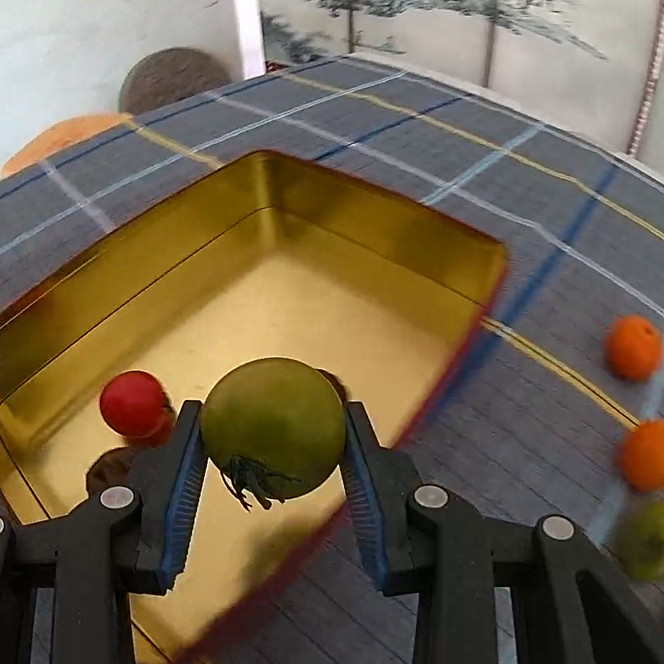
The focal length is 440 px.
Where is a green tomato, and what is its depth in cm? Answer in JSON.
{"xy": [273, 428], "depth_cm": 9.9}
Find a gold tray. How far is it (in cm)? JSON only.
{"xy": [289, 188], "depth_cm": 28.1}
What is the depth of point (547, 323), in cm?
21.7
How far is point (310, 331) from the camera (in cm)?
23.0
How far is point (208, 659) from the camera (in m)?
0.12
